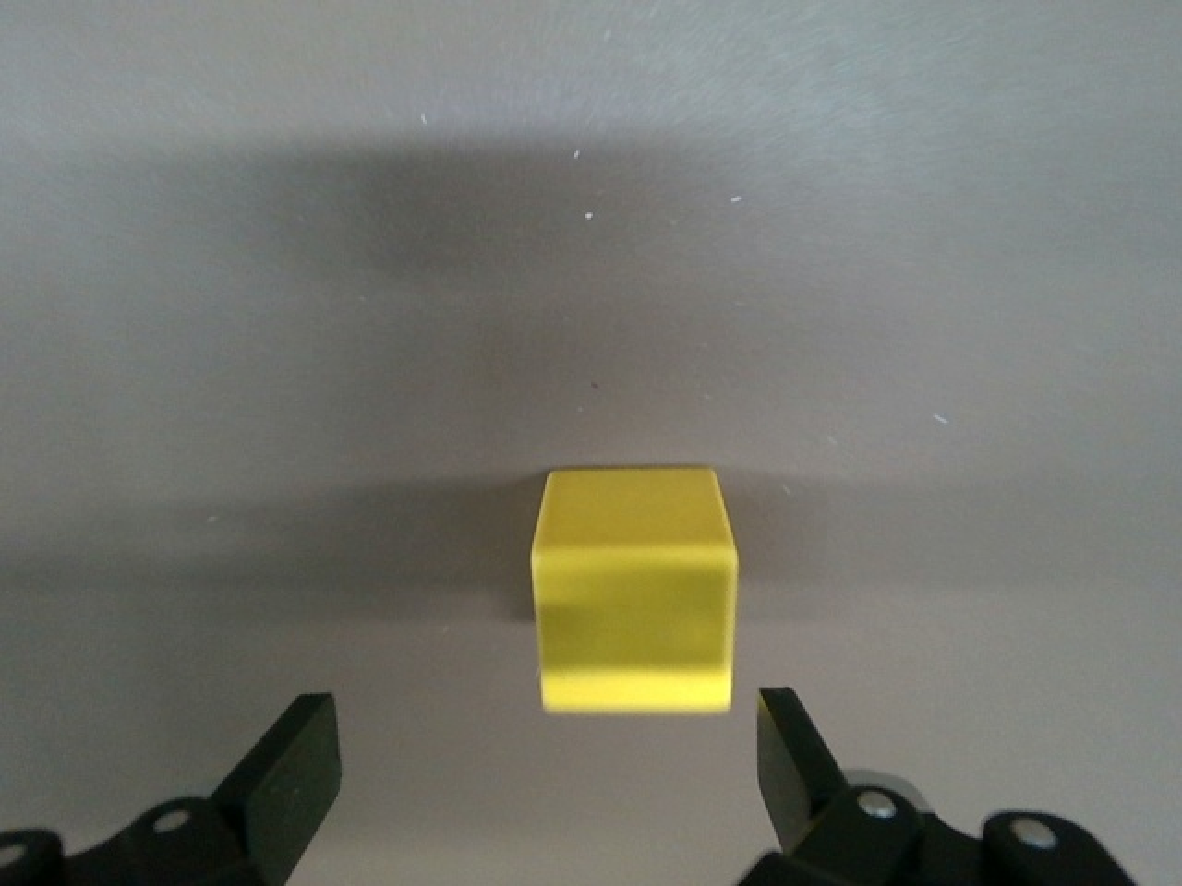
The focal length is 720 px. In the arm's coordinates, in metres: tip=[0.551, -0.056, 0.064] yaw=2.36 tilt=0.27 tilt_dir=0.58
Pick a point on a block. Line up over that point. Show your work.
Block: at (634, 543)
Where the gripper would land: (556, 649)
Error right in the picture ≈ 0.019 m
Error up in the picture ≈ 0.028 m
Picture right, in the arm's axes = (cos(yaw), sin(yaw)) = (cos(2.36), sin(2.36)) = (-0.710, 0.704)
Picture up, in the arm's axes = (-sin(yaw), cos(yaw)) = (-0.704, -0.710)
Move = error right · picture right + error up · picture up = 0.019 · (-0.710, 0.704) + 0.028 · (-0.704, -0.710) = (-0.033, -0.007) m
New position = tip + move = (0.551, -0.056) + (-0.033, -0.007) = (0.518, -0.063) m
Distance to move = √((-0.033)² + (-0.007)²) = 0.034 m
Already lined up (within 0.02 m)? 0.034 ≥ 0.02, so no
